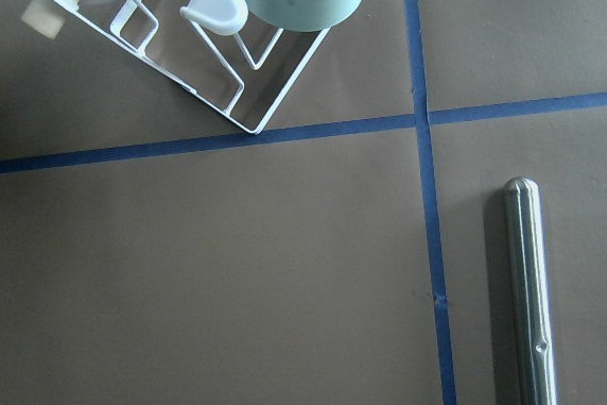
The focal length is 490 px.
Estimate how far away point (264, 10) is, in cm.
26.2
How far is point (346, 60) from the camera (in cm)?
36.2
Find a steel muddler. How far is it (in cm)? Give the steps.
Pixel: (533, 303)
Edges: (515, 316), (550, 314)
Span in the image = sqrt((550 - 515)**2 + (316 - 314)**2) = 35 px
True span ~ 2.4 cm
Distance from the camera = focal length * true span / span in the image = 490 * 2.4 / 35 = 33.6 cm
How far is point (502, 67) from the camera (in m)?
0.36
